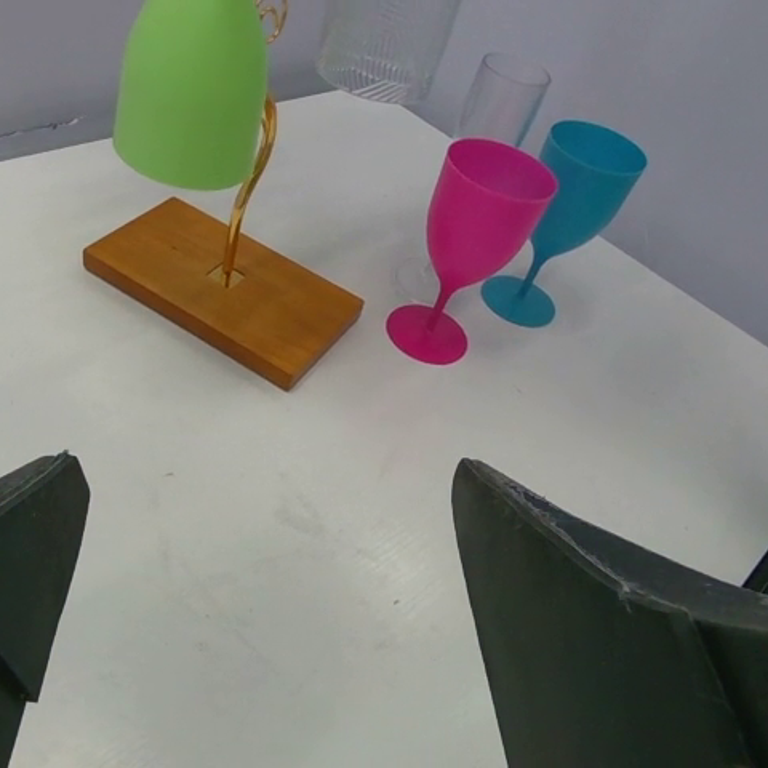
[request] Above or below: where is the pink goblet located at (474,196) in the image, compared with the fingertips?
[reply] above
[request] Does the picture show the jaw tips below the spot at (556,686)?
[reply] no
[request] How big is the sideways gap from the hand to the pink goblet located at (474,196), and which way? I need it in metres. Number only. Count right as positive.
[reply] +0.129
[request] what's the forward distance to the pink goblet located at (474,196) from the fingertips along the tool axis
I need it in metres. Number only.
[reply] 0.325
